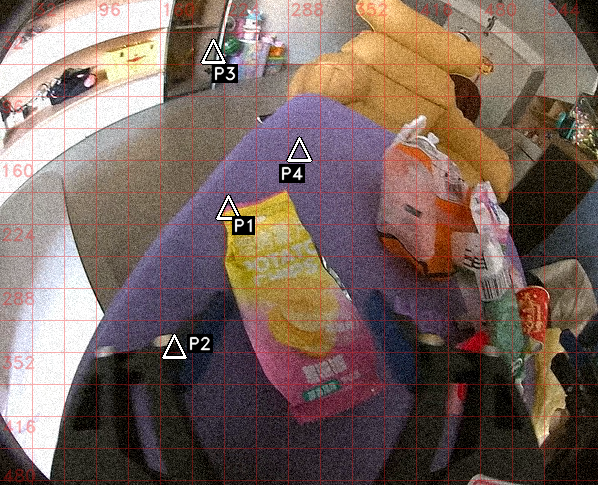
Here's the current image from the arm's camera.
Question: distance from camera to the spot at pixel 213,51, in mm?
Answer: 1151 mm

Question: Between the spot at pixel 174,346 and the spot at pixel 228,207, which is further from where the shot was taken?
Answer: the spot at pixel 228,207

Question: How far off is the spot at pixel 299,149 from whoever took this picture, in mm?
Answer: 226 mm

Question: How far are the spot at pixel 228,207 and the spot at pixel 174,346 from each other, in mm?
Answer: 95 mm

